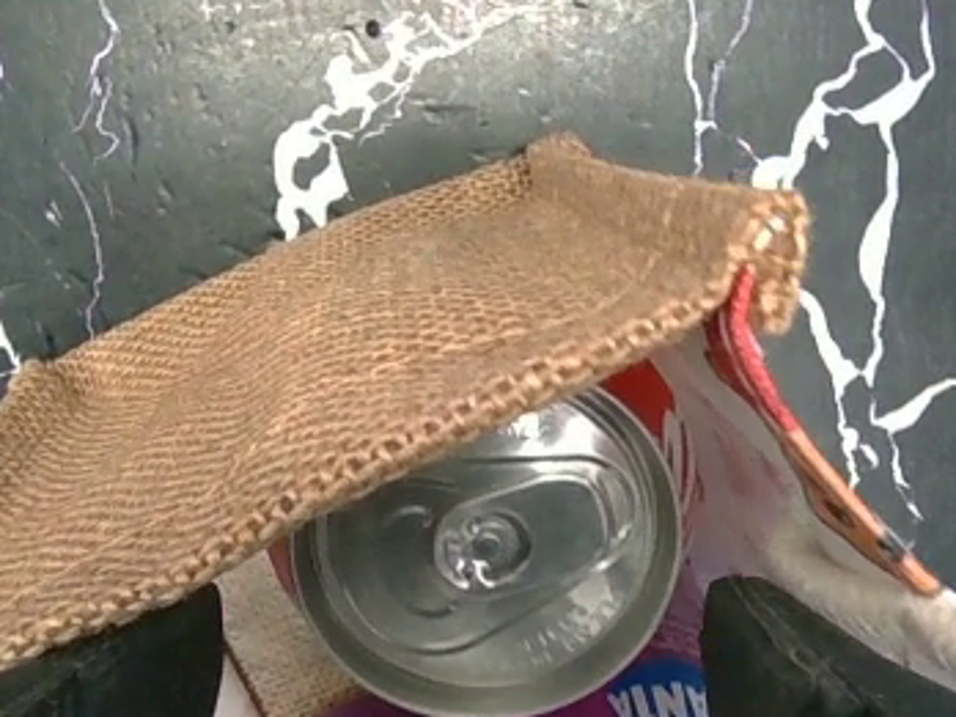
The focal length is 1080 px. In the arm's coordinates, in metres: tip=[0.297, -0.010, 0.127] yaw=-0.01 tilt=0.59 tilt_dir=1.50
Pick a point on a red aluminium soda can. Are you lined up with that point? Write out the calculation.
Red aluminium soda can: at (504, 578)
Where the gripper would land: (462, 593)
Offset right in the image ≈ 0.006 m
Offset up in the image ≈ 0.002 m
Image right, in the arm's axes = (cos(yaw), sin(yaw)) = (cos(-0.01), sin(-0.01)) = (1.000, -0.010)
Image up, in the arm's axes = (-sin(yaw), cos(yaw)) = (0.010, 1.000)
Move = offset right × image right + offset up × image up = 0.006 × (1.000, -0.010) + 0.002 × (0.010, 1.000) = (0.006, 0.002) m
Goal = tip + move = (0.297, -0.010) + (0.006, 0.002) = (0.303, -0.008) m
Length of the move = √(0.006² + 0.002²) = 0.006 m
Lined up (within 0.02 m)? 0.006 < 0.02, so yes
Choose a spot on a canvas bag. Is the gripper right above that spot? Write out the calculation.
Canvas bag: at (399, 322)
Where the gripper would land: (462, 593)
Offset right in the image ≈ -0.007 m
Offset up in the image ≈ 0.037 m
Image right, in the arm's axes = (cos(yaw), sin(yaw)) = (cos(-0.01), sin(-0.01)) = (1.000, -0.010)
Image up, in the arm's axes = (-sin(yaw), cos(yaw)) = (0.010, 1.000)
Move = offset right × image right + offset up × image up = -0.007 × (1.000, -0.010) + 0.037 × (0.010, 1.000) = (-0.007, 0.037) m
Goal = tip + move = (0.297, -0.010) + (-0.007, 0.037) = (0.290, 0.027) m
Length of the move = √((-0.007)² + 0.037²) = 0.038 m
Lined up (within 0.02 m)? 0.038 ≥ 0.02, so no
